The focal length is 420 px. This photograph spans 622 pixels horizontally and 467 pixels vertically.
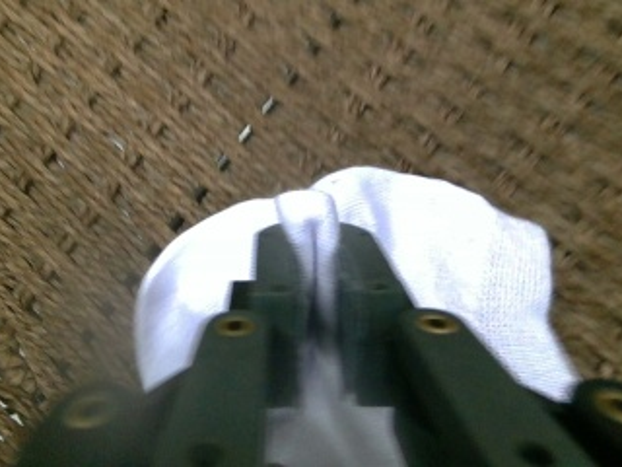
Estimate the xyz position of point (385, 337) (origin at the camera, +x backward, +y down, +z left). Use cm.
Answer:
(-7.7, 1.9, -1.3)

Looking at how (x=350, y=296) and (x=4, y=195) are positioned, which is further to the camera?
(x=4, y=195)

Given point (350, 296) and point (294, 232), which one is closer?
point (350, 296)

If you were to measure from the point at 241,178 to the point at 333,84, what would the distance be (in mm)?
43

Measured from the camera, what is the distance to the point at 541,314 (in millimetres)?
104

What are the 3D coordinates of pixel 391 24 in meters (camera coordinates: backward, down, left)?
(-0.139, -0.068, -0.026)

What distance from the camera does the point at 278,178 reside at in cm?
13.6

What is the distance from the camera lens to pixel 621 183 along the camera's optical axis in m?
0.13

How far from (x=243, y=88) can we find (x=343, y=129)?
0.118 feet

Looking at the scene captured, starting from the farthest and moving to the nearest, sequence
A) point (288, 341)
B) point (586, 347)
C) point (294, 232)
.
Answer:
point (586, 347) > point (294, 232) > point (288, 341)

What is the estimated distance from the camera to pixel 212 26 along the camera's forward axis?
0.14 meters

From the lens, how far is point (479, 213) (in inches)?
4.27

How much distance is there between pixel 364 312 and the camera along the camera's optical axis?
0.254 feet

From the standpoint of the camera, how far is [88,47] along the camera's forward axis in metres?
0.14

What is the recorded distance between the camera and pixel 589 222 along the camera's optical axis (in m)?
0.13

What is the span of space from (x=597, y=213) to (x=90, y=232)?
0.521ft

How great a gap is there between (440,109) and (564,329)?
0.244ft
